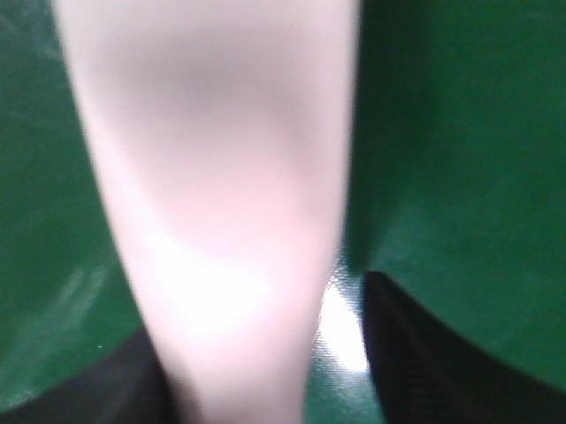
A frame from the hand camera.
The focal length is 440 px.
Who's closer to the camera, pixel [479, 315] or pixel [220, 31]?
Pixel [220, 31].

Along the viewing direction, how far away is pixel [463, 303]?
Approx. 14.9 cm.

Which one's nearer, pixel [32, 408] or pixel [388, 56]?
Pixel [32, 408].

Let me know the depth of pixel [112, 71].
Approx. 7.3 cm.

